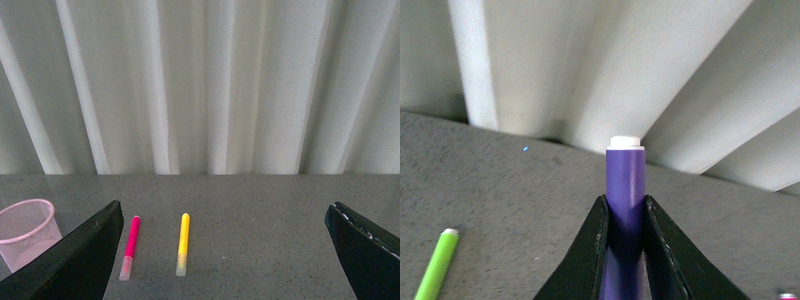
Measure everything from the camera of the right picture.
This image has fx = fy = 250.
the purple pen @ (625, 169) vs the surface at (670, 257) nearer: The surface at (670, 257).
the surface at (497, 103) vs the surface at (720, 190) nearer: The surface at (497, 103).
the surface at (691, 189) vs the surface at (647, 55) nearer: The surface at (647, 55).
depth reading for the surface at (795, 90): 0.238 m.
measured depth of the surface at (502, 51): 0.216 m.
